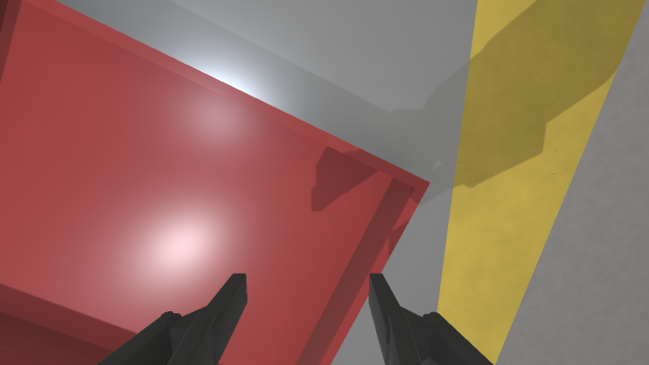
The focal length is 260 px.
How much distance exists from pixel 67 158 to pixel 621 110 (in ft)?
5.931

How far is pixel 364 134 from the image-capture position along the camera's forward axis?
206 mm

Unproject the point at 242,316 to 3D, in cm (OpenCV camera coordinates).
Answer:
(-7.1, 11.7, 22.8)

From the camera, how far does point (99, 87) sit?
0.627 feet

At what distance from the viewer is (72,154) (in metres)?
0.199

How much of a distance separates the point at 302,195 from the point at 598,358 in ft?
6.883

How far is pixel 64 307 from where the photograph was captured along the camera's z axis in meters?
0.221

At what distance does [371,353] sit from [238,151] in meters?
0.216

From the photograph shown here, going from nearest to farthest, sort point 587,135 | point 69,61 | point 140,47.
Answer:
1. point 140,47
2. point 69,61
3. point 587,135

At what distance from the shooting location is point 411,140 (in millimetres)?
208

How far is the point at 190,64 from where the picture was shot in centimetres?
19.3

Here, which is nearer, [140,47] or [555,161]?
[140,47]

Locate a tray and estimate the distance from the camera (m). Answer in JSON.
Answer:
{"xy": [172, 202], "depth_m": 0.208}

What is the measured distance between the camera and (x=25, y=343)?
207 mm

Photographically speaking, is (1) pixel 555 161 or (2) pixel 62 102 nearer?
(2) pixel 62 102

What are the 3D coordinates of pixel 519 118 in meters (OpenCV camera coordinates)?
(0.156, -0.051, 0.209)

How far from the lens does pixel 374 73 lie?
19.8 cm

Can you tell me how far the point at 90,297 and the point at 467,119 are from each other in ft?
1.127
